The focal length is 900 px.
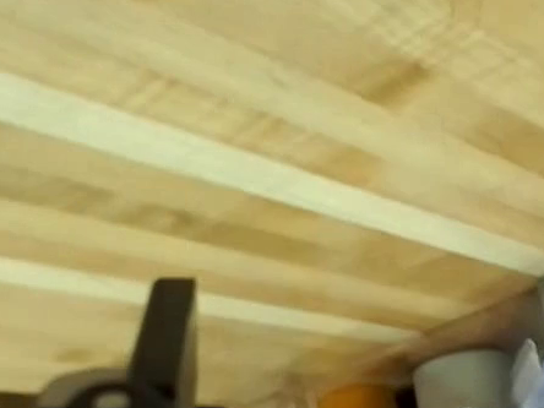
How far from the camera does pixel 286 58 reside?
309mm

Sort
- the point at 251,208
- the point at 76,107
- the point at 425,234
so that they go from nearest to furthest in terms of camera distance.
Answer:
the point at 76,107 → the point at 251,208 → the point at 425,234

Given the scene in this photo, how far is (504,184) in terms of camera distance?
43.3 centimetres

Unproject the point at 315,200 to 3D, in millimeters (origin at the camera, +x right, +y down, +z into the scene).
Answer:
(20, -2, 415)

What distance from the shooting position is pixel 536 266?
0.552m

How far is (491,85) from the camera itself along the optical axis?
34.5 cm

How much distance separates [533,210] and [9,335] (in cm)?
30.1

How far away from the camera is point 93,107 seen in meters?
0.317

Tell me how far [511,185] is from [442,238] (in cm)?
6.2

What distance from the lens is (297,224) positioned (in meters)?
0.438

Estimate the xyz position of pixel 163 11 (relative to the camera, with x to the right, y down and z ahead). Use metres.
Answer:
(-0.033, -0.059, 0.276)

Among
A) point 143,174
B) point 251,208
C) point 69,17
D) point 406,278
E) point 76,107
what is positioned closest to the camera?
point 69,17

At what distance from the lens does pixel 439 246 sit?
49.5 centimetres

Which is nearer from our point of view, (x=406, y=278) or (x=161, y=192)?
(x=161, y=192)

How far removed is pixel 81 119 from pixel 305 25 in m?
0.090

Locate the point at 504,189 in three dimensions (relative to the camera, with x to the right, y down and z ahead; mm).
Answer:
(113, -7, 436)

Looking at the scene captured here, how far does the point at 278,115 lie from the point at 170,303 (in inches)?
8.14

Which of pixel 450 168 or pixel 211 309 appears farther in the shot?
pixel 211 309

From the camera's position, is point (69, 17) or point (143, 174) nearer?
point (69, 17)

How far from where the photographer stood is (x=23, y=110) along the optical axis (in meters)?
0.312

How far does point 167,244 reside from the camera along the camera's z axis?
1.428 ft

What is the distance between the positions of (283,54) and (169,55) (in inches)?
1.52

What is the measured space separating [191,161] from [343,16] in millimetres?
100
